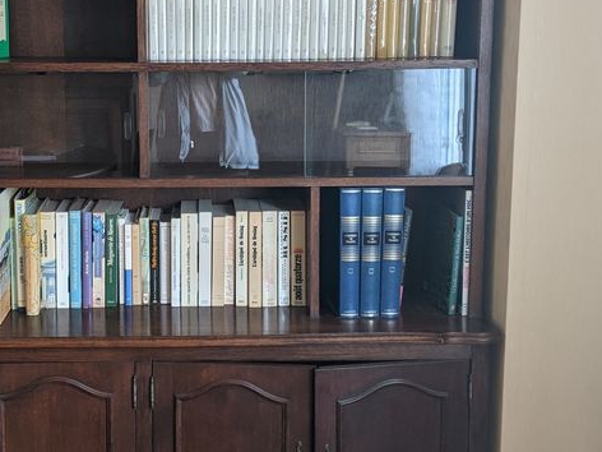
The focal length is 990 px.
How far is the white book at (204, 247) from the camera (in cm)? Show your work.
Edge pixels: (205, 200), (204, 307)
Actual span ≈ 26.9 cm
Span in pixels = √((205 - 204)² + (307 - 200)²) = 107 px
Distance from the camera = focal length × actual span / span in pixels = 990 × 26.9 / 107 = 248.9 cm
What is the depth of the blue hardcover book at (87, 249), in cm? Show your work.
Edge pixels: (87, 204), (87, 309)
Actual span ≈ 23.9 cm
Span in pixels = 309 - 204 = 105 px
Distance from the camera = focal length × actual span / span in pixels = 990 × 23.9 / 105 = 225.3 cm
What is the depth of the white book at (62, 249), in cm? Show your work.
Edge pixels: (62, 202), (62, 309)
Actual span ≈ 24.4 cm
Span in pixels = 309 - 202 = 107 px
Distance from the camera = focal length × actual span / span in pixels = 990 × 24.4 / 107 = 225.8 cm
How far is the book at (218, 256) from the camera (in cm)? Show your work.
Edge pixels: (218, 206), (217, 307)
Actual span ≈ 25.3 cm
Span in pixels = √((218 - 217)² + (307 - 206)²) = 101 px
Distance from the camera = focal length × actual span / span in pixels = 990 × 25.3 / 101 = 248.0 cm
